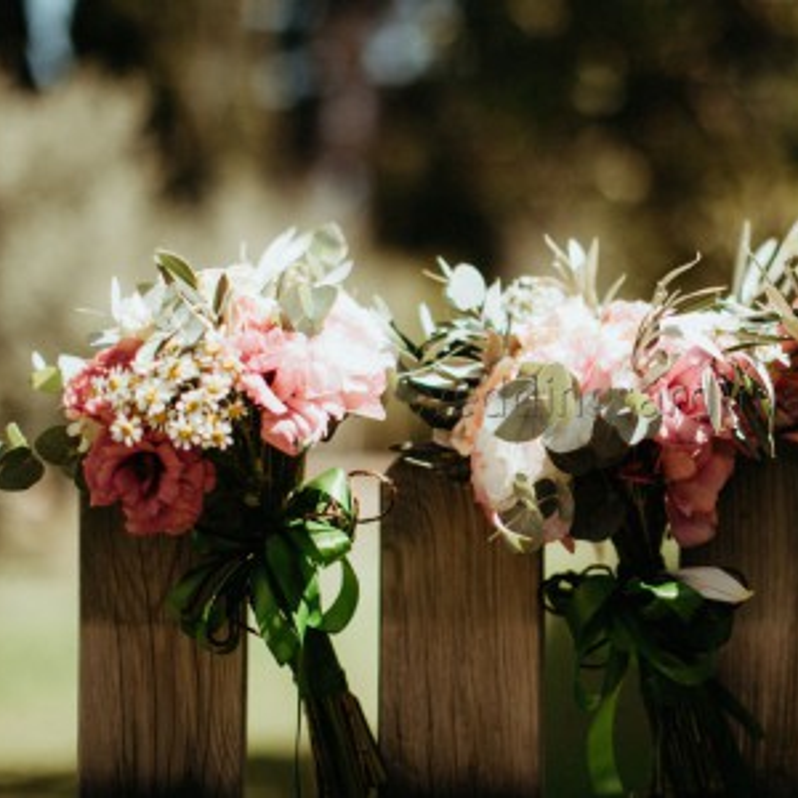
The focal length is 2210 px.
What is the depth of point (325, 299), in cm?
124.7
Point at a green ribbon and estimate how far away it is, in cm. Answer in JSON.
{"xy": [275, 573], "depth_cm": 125.9}
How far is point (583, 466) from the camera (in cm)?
122.9
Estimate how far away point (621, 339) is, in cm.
125.4
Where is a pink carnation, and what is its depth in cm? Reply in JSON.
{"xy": [315, 376], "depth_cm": 123.9}
